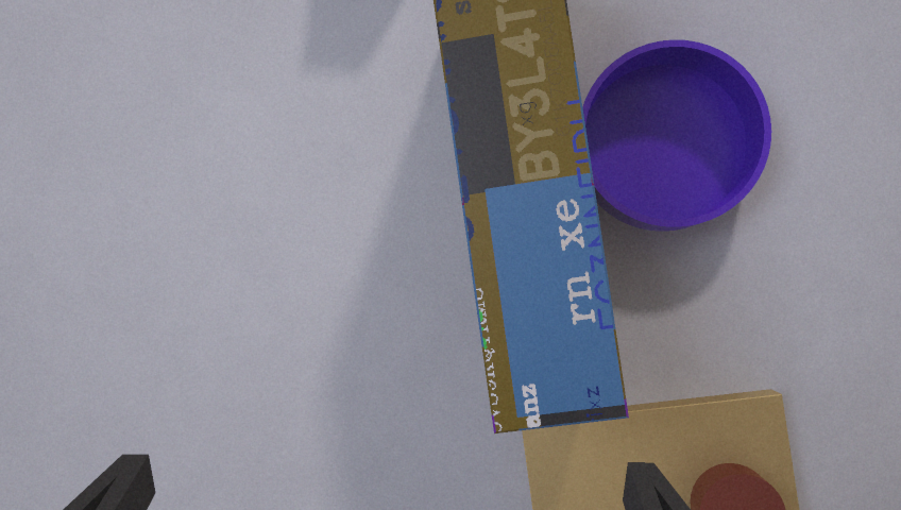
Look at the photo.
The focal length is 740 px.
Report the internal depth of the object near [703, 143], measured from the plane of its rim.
32 millimeters
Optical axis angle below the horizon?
83 degrees
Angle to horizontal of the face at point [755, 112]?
89 degrees
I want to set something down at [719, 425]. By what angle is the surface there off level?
0 degrees
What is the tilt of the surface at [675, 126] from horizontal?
0 degrees
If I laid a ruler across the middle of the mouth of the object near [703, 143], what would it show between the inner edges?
87 millimeters
